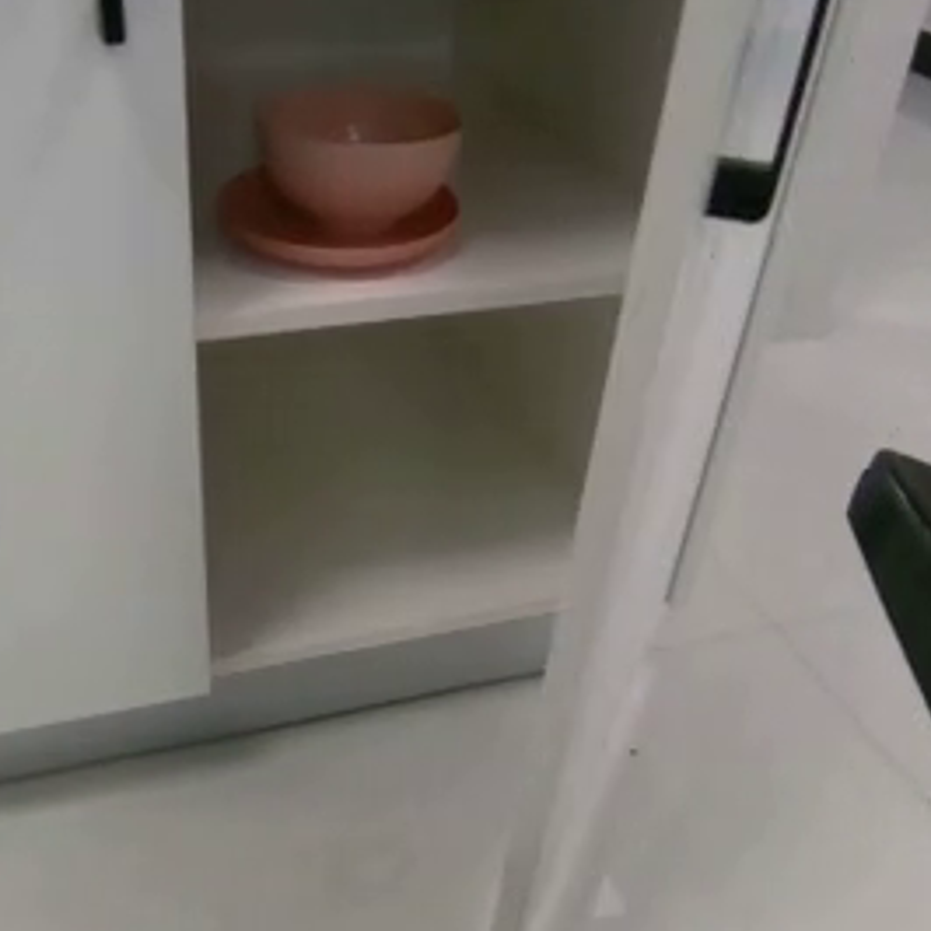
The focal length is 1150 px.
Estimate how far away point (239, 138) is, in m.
0.894
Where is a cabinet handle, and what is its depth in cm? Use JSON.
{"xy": [113, 29], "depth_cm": 52.5}
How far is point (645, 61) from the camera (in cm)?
80.0
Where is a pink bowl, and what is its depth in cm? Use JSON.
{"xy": [344, 180], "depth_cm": 71.2}
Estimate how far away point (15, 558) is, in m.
0.707
